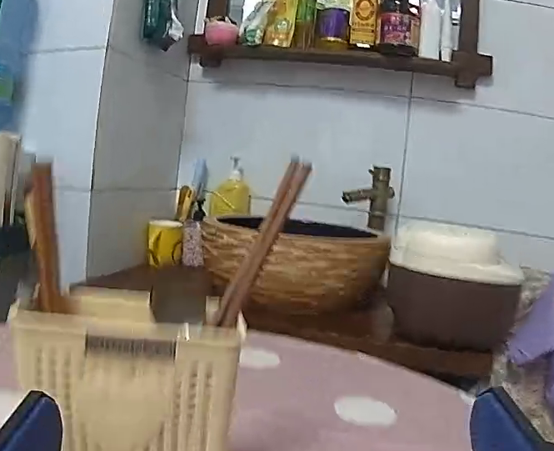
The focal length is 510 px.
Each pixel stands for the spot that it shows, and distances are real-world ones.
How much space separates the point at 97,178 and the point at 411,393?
29.32 inches

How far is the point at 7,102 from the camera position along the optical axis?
3.107ft

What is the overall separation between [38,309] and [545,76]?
49.18 inches

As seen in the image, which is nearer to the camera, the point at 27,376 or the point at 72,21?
the point at 27,376

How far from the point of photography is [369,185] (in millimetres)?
1258

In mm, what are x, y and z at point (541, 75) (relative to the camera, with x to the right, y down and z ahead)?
(665, -383, 1132)

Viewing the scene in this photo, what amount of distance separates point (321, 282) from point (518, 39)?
82.2 cm

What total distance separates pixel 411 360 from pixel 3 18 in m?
1.000

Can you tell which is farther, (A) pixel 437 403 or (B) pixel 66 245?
(B) pixel 66 245

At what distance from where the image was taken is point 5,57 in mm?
905

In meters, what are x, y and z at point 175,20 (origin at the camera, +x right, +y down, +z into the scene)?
(-0.229, -0.469, 1.088)

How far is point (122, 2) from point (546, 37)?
3.358ft

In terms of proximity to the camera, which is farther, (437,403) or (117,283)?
(117,283)

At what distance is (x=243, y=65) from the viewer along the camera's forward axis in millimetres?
1315

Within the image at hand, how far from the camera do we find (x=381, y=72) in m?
1.231

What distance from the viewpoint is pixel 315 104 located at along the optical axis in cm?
127.6

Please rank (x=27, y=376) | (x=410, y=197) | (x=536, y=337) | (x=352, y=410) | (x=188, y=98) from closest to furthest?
(x=27, y=376), (x=352, y=410), (x=536, y=337), (x=410, y=197), (x=188, y=98)

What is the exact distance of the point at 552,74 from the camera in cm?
112.4

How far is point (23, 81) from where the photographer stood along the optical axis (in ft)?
3.353

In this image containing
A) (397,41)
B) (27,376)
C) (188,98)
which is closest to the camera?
(27,376)

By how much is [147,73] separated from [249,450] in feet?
3.103

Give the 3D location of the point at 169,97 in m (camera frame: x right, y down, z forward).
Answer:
(-0.272, -0.329, 1.261)

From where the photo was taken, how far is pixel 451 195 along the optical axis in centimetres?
121.2
